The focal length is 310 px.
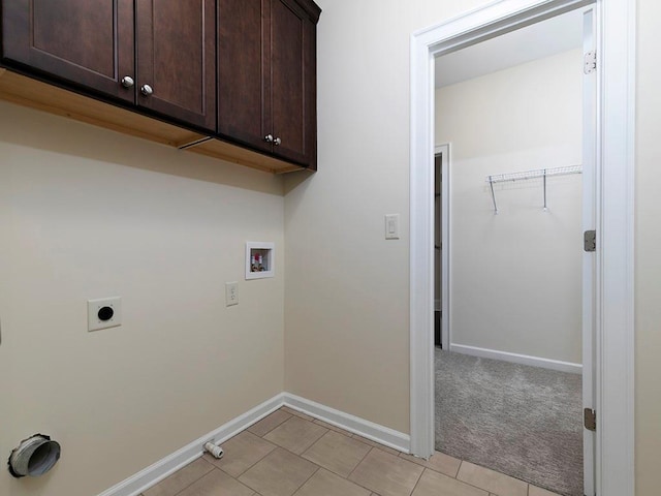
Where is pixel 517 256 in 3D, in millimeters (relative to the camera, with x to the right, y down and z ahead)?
(1658, 78, 2732)

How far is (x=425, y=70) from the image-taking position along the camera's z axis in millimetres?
1500

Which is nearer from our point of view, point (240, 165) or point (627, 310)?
point (627, 310)

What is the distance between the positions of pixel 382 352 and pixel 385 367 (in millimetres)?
75

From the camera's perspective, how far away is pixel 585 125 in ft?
4.07

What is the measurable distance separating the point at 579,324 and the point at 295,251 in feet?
7.85

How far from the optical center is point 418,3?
59.8 inches

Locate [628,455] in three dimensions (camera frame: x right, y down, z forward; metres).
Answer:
(1.07, 0.74, 1.11)

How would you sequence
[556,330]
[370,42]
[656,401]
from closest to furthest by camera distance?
[656,401], [370,42], [556,330]

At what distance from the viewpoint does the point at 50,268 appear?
1.07 meters

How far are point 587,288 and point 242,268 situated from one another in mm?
1608

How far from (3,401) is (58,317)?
28 centimetres

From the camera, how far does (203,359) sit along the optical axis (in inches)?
61.0

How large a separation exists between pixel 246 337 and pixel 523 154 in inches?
107

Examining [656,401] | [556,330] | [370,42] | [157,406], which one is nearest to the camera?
[656,401]

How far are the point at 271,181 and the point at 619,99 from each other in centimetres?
163

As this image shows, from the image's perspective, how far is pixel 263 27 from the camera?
1.50 m

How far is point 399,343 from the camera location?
1.58 m

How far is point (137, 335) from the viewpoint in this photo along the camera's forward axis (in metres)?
1.30

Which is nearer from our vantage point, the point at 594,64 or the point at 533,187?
the point at 594,64

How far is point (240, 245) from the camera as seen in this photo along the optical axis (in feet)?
5.65

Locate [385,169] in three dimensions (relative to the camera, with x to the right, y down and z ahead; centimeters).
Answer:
(29, -41, 161)

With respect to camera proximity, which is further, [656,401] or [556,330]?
[556,330]
